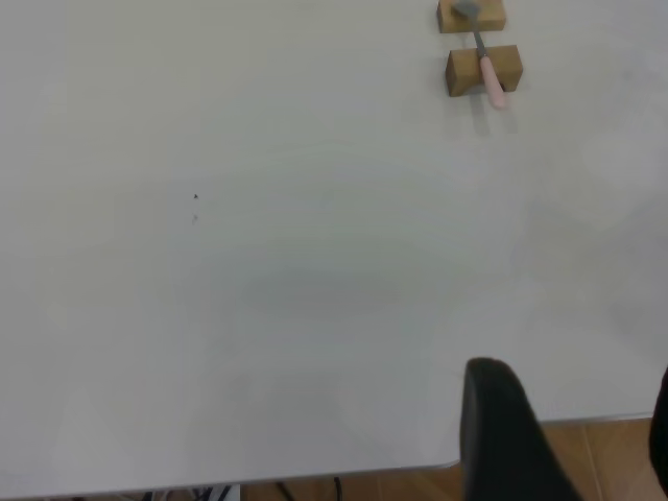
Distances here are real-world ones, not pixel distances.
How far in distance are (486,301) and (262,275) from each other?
0.178 m

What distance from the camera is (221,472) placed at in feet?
1.473

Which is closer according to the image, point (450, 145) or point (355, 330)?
point (355, 330)

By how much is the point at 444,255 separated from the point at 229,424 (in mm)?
212

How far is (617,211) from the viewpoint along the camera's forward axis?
0.532 metres

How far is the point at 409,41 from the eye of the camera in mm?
613

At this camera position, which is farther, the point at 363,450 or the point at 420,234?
the point at 420,234

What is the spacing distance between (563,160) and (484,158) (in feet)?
0.218

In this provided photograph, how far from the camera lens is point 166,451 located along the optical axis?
0.455 m

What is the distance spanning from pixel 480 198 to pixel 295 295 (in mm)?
176

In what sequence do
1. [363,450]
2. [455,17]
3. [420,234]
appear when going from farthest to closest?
[455,17], [420,234], [363,450]

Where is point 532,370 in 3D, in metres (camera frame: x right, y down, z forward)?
(0.142, 0.083, 0.477)

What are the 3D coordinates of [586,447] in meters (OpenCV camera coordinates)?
(0.502, 0.390, 1.325)

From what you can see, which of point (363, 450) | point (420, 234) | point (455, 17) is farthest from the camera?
point (455, 17)

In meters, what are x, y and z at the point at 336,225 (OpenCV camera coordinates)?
(-0.004, -0.026, 0.530)

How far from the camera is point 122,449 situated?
45.6 centimetres

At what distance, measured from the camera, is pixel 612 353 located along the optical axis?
48.1 centimetres

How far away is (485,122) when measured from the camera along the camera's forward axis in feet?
1.878

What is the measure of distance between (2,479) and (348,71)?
0.435 meters

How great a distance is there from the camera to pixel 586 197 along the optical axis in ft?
1.765

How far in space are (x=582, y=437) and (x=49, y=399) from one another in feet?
3.769

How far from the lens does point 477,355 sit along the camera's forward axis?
48.2 centimetres

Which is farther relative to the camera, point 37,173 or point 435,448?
point 37,173
